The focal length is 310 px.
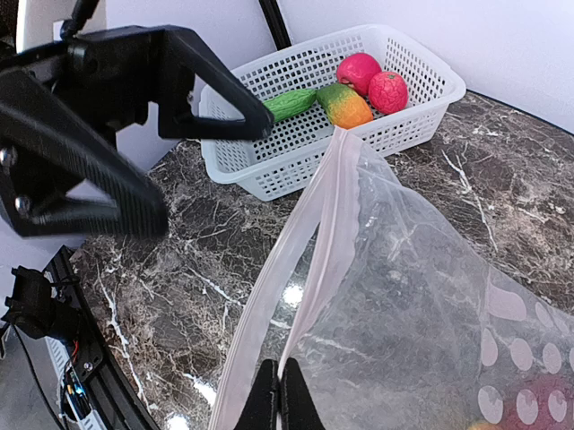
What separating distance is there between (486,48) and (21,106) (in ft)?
1.925

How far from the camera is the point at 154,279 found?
426mm

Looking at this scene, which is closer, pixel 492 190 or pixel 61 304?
pixel 492 190

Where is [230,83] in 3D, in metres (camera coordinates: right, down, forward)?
(-0.023, -0.062, 0.135)

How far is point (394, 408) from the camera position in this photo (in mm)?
245

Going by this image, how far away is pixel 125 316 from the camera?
15.95 inches

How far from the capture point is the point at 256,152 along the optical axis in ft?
1.649

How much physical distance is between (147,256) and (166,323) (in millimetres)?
125

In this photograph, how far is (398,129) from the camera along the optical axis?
350 millimetres

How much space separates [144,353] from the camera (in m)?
0.362

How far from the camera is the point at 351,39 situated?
0.473 m

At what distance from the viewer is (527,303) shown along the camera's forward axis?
24.8 cm

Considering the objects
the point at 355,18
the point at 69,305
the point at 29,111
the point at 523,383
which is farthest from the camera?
the point at 355,18

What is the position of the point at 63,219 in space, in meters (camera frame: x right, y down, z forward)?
(-0.076, 0.002, 0.091)

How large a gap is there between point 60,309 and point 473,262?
1.857ft

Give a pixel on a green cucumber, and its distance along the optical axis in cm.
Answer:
(289,103), 49.4 cm

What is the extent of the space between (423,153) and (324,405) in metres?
0.353

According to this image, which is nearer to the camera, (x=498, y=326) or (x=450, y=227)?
(x=498, y=326)
